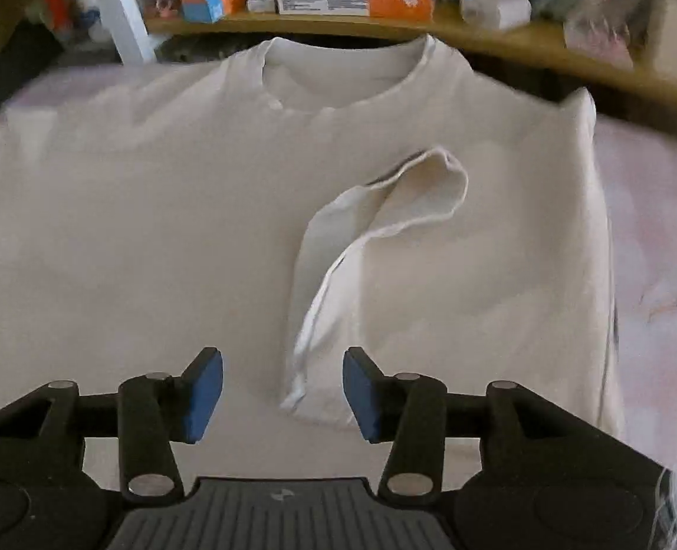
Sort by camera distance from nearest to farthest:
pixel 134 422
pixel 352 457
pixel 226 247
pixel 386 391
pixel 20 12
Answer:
pixel 134 422 < pixel 386 391 < pixel 352 457 < pixel 226 247 < pixel 20 12

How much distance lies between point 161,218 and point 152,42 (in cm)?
29.3

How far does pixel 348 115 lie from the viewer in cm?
29.8

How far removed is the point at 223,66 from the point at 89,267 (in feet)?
0.737

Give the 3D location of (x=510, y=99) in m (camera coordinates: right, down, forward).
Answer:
(0.135, -0.130, 0.300)

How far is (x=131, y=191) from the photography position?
27.9 cm

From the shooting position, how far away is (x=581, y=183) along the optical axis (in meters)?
0.220

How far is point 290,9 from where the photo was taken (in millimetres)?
352

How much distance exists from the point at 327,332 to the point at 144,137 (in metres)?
0.233

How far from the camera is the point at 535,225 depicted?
9.29 inches

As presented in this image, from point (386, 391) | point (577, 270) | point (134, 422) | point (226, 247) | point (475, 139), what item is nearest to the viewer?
point (134, 422)

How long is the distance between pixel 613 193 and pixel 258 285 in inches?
9.26

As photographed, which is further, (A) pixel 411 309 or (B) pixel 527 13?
(B) pixel 527 13

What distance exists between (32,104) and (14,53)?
120 mm

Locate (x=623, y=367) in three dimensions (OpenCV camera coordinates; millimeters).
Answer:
(144, 47, 183)

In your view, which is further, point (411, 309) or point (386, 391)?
point (411, 309)

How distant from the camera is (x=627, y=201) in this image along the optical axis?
24.5 centimetres

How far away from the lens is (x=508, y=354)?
0.631 feet

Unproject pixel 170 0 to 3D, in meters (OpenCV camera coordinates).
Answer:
(-0.178, -0.304, 0.391)

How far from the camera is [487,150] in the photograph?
275 millimetres

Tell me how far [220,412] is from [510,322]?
0.466 ft

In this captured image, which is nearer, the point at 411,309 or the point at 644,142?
the point at 411,309

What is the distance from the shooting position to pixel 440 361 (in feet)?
0.636
